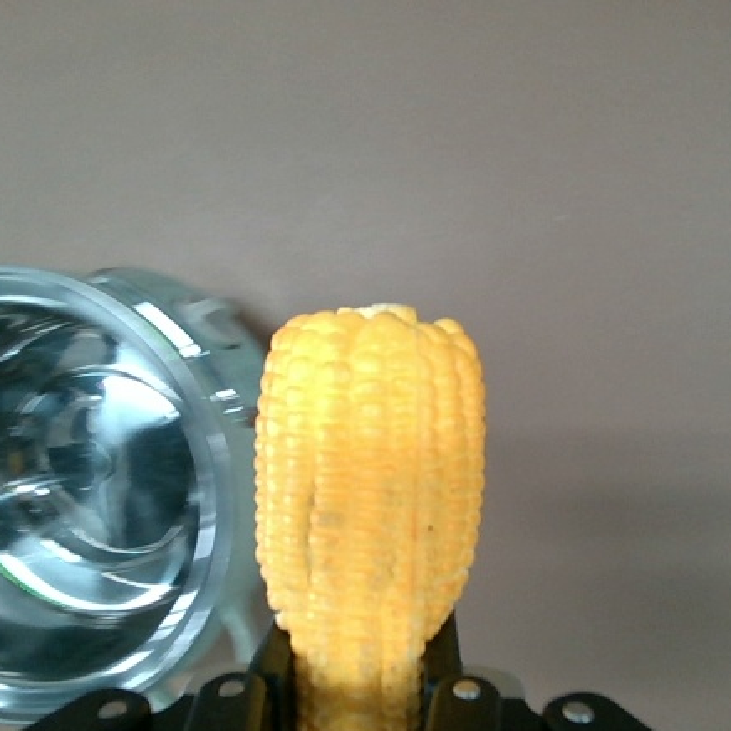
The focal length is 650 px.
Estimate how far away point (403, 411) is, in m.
0.125
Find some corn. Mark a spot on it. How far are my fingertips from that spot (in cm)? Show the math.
Where the fingertips would meet: at (368, 641), depth ~ 16.4 cm
Corn: at (371, 403), depth ~ 12.5 cm
Forward = object depth - fingertip depth = 12.5 - 16.4 = -3.9 cm
Right of the fingertips ~ 0.3 cm
Down from the fingertips ~ -6.0 cm
Total distance = sqrt(forward**2 + right**2 + down**2) = sqrt((-3.9)**2 + 0.3**2 + (-6.0)**2) = 7.2 cm
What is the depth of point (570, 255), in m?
0.423
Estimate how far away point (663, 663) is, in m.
0.444
